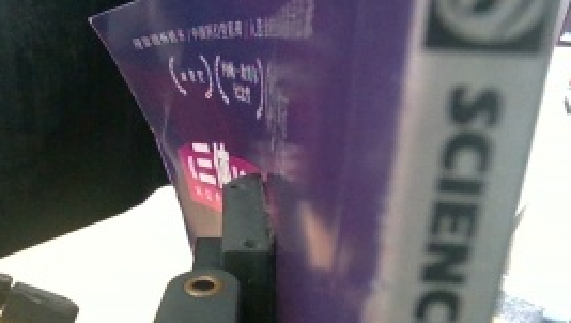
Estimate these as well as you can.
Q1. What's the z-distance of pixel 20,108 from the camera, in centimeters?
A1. Pixel 20,108 sits about 114 centimeters away.

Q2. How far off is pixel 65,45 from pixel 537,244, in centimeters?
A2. That's roughly 186 centimeters.

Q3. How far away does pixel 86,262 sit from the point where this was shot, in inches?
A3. 20 inches, roughly.

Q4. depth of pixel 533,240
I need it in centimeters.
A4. Its depth is about 197 centimeters.

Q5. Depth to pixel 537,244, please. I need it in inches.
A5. It's about 76 inches away.

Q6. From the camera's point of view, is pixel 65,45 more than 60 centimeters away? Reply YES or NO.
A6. YES

